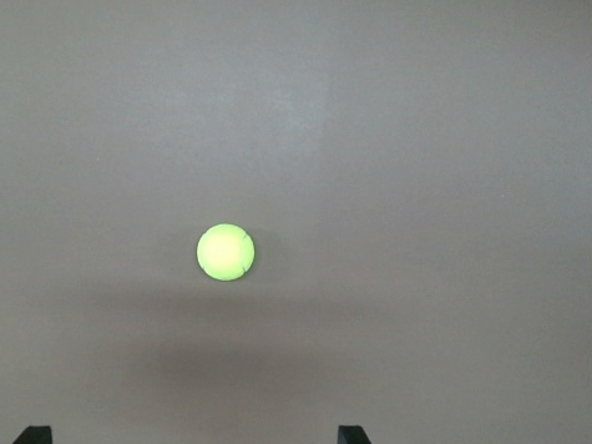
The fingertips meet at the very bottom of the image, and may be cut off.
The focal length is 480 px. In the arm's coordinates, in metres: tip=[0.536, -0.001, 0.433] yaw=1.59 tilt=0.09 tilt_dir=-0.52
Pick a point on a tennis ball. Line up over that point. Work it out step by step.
Tennis ball: pixel (224, 246)
Where the gripper would land: (234, 249)
Error right in the image ~ -0.011 m
Error up in the image ~ 0.003 m
Image right, in the arm's axes = (cos(yaw), sin(yaw)) = (cos(1.59), sin(1.59)) = (-0.019, 1.000)
Image up, in the arm's axes = (-sin(yaw), cos(yaw)) = (-1.000, -0.019)
Move = error right * image right + error up * image up = -0.011 * (-0.019, 1.000) + 0.003 * (-1.000, -0.019) = (-0.003, -0.011) m
Goal = tip + move = (0.536, -0.001) + (-0.003, -0.011) = (0.533, -0.012) m
Length of the move = sqrt((-0.003)**2 + (-0.011)**2) = 0.011 m
Lined up before moving (within 0.02 m)? 0.011 < 0.02, so yes
